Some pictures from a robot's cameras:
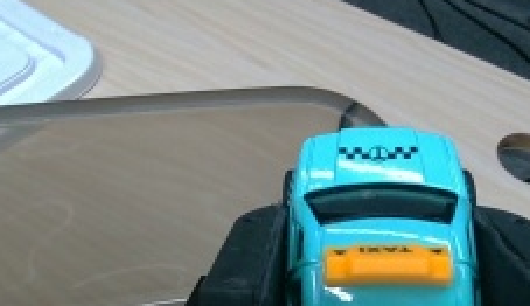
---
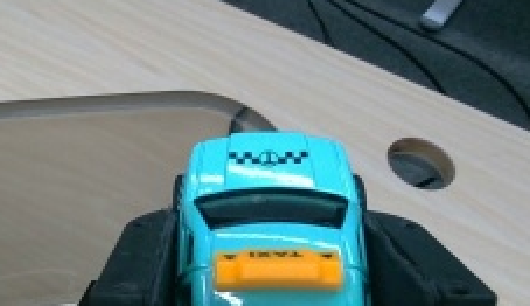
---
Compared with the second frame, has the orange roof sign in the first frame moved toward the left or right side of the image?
right
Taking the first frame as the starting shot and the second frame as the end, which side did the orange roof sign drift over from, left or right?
right
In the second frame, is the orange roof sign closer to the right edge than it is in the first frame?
no
